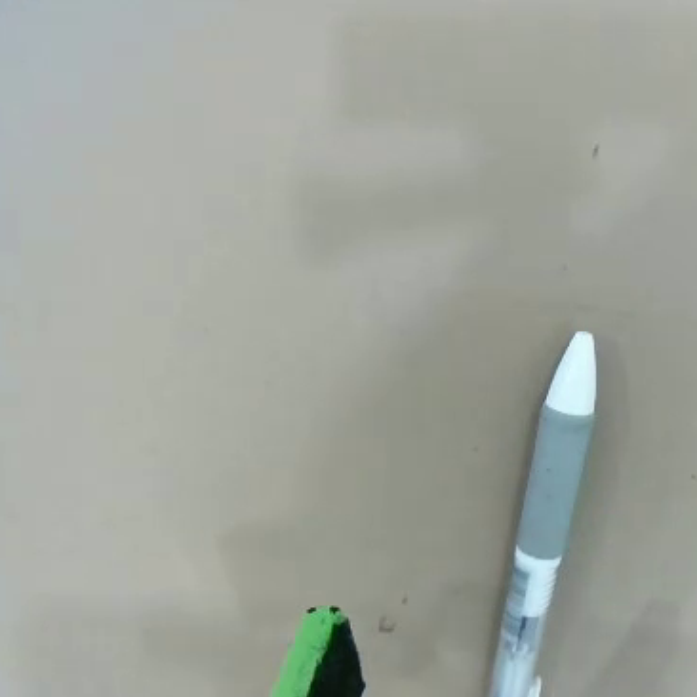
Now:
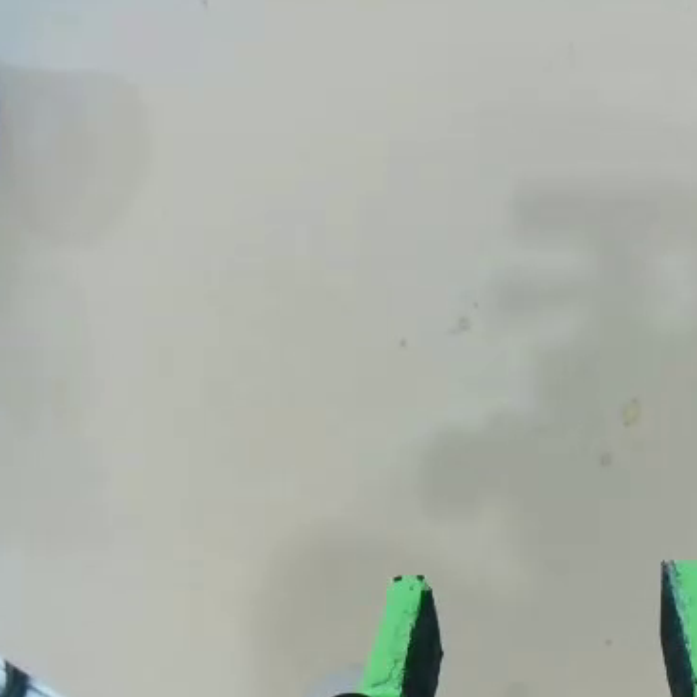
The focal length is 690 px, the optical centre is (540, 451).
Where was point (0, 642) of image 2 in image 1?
out of view
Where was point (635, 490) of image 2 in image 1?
out of view
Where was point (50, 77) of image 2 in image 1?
out of view
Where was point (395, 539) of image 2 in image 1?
out of view
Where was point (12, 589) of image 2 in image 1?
out of view
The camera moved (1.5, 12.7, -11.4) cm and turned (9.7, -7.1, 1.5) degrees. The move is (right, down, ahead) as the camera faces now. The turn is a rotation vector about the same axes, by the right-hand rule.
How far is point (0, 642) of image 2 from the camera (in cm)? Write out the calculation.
Match in image 1: out of view, so can't triangulate
Depth ≈ 32.6 cm
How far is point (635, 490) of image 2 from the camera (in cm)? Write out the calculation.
Match in image 1: out of view, so can't triangulate
Depth ≈ 29.7 cm
